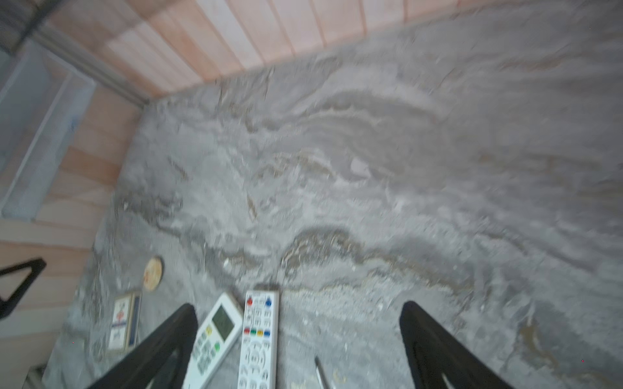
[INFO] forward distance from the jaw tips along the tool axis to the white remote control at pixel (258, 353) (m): 0.096
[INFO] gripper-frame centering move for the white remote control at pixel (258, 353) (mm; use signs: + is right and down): [-46, 204]
